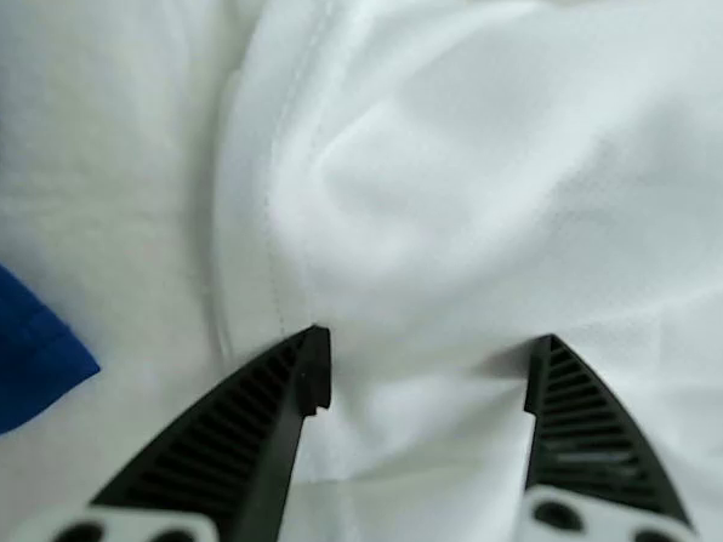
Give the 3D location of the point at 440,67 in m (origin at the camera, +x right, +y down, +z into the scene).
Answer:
(0.016, -0.041, 0.111)

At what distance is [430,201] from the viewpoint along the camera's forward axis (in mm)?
117

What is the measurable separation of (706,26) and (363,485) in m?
0.127

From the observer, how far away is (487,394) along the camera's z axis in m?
0.130

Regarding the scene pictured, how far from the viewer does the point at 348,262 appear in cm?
12.0

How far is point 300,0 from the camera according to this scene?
0.109 meters

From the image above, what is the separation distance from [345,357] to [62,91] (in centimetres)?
8.4

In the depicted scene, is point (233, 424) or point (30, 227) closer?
point (233, 424)

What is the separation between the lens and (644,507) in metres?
0.078

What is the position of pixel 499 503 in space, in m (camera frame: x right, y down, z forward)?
(0.034, 0.057, 0.136)

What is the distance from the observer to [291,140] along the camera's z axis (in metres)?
0.112

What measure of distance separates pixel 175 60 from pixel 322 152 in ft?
0.117

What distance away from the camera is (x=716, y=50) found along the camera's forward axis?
11.1 centimetres

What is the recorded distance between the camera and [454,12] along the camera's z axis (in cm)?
10.9

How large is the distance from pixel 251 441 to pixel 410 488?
58mm

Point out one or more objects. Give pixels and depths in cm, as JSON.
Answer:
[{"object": "white shirt", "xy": [454, 194], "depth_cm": 11.6}]

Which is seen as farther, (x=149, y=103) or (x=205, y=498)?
(x=149, y=103)

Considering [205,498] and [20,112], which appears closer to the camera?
[205,498]
